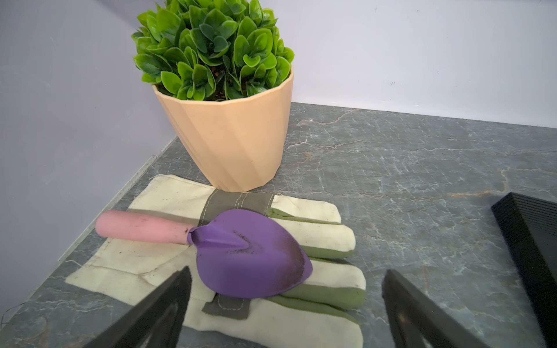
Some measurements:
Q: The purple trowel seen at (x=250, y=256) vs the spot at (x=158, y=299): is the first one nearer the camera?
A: no
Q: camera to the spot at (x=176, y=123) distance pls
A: about 177 millimetres
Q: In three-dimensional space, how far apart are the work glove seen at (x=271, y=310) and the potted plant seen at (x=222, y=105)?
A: about 156 millimetres
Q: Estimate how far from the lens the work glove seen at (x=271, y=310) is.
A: about 156 millimetres
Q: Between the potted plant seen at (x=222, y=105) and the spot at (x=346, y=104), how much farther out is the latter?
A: about 253 millimetres
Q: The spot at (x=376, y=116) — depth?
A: about 372 millimetres
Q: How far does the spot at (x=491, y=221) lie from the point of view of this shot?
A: about 220 millimetres
